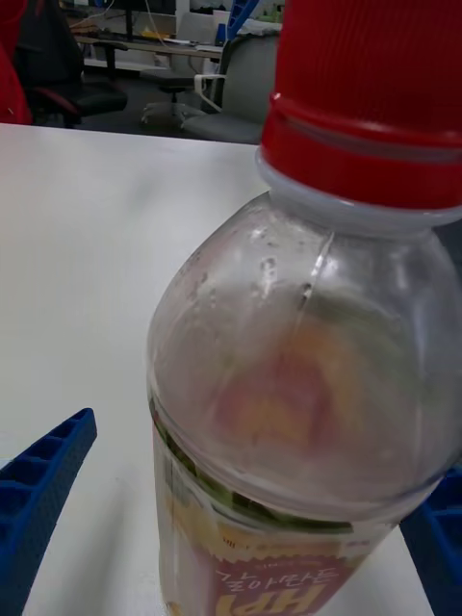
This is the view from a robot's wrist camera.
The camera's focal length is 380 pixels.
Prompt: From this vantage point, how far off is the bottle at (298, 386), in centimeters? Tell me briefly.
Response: 5.7 centimetres from the camera.

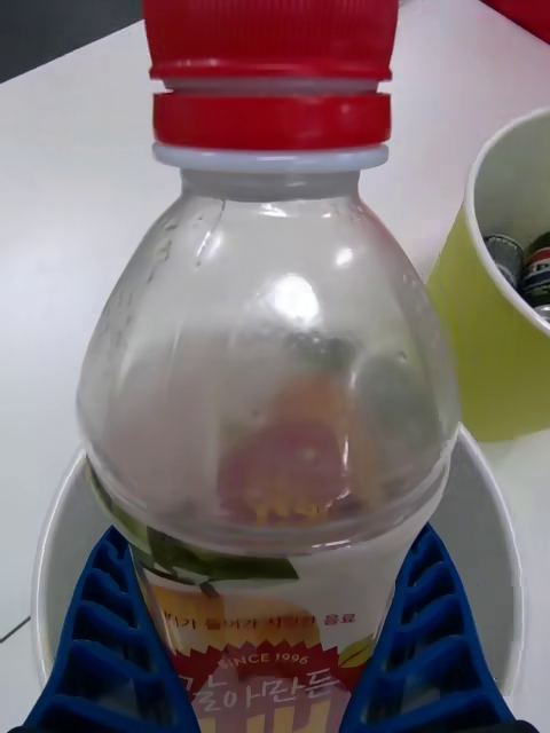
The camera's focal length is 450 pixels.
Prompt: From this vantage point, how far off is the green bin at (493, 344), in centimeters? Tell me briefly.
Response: 28.0 centimetres from the camera.

